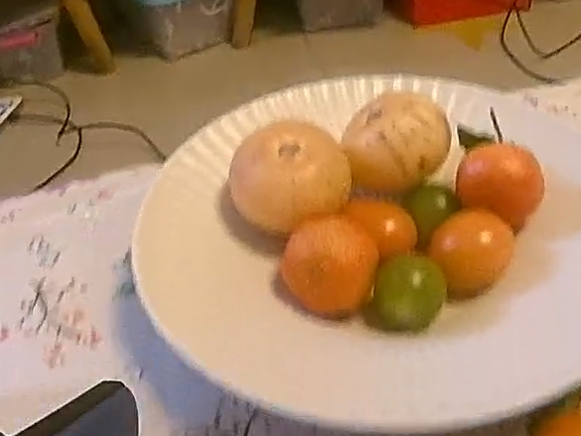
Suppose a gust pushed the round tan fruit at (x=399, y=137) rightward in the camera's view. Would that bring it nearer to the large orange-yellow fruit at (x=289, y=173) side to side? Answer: no
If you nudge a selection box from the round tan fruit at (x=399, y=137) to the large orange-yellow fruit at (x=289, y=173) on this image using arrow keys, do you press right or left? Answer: left
